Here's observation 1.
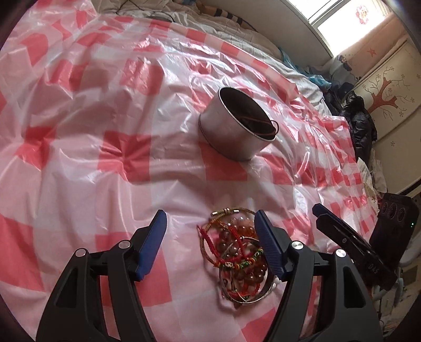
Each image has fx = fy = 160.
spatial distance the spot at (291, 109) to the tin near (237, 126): 48.9 cm
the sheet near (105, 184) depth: 11.4 cm
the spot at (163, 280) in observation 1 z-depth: 9.5 cm
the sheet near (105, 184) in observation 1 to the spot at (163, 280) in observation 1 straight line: 8.8 cm
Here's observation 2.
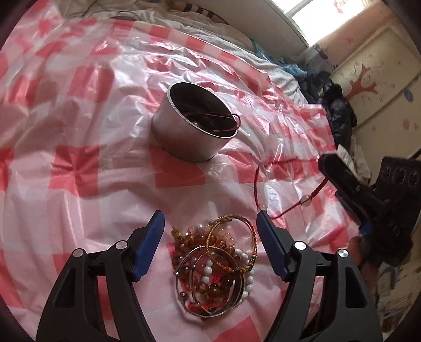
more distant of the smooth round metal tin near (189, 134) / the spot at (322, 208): the spot at (322, 208)
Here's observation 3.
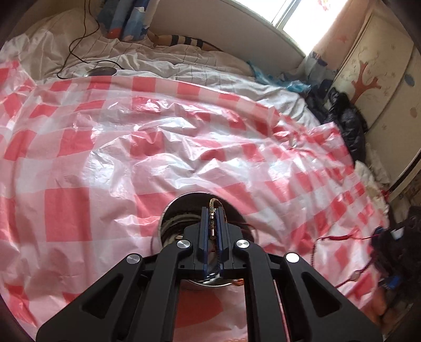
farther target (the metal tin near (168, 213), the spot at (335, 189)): the spot at (335, 189)
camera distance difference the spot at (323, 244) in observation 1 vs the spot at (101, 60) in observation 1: 5.5 cm
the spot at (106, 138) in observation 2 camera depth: 14.1 cm
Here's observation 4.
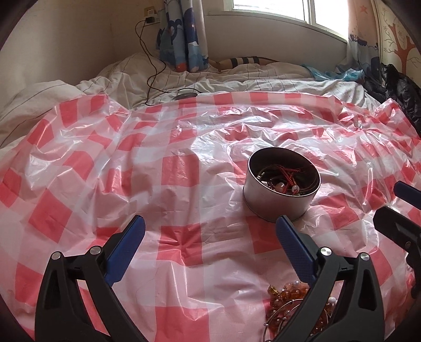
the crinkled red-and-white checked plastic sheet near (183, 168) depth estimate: 23.7 cm
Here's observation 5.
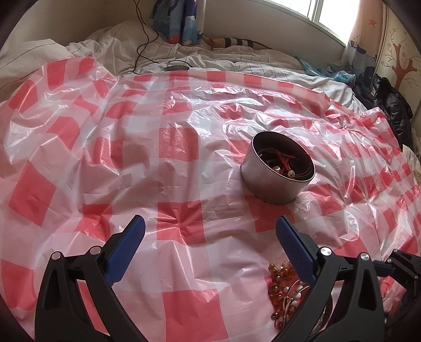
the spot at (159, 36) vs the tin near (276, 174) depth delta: 37.2 cm
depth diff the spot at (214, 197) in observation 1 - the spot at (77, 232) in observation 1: 8.7 cm
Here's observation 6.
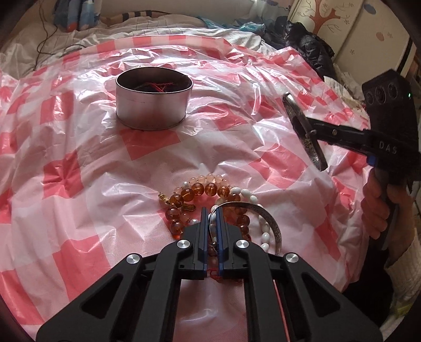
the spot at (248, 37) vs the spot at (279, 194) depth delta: 53.2 cm
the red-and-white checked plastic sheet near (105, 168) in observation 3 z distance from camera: 16.3 cm
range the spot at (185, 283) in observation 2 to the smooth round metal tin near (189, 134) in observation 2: 14.0 cm
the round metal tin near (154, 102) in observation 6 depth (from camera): 15.0 cm
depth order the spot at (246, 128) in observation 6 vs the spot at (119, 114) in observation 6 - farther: the spot at (246, 128) in observation 6
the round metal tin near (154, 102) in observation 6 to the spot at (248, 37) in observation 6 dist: 93.6 cm
